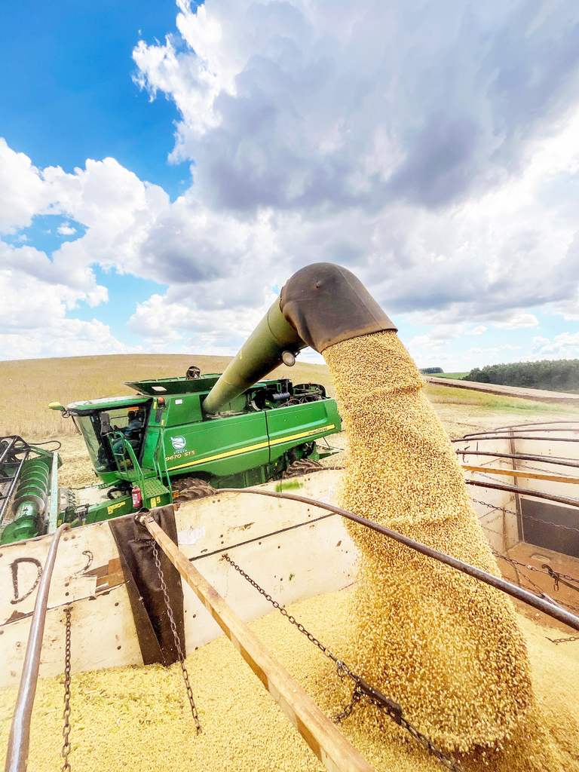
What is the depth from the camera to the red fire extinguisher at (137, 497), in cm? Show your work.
Opposite edges: (135, 485), (137, 509)
True span across the view ≈ 25.7 cm
Span in the image = √((137 − 135)² + (509 − 485)²) = 24 px
Focal length ≈ 330 px
Depth = focal length × true span ÷ span in the image = 330 × 25.7 ÷ 24 = 353.4 cm
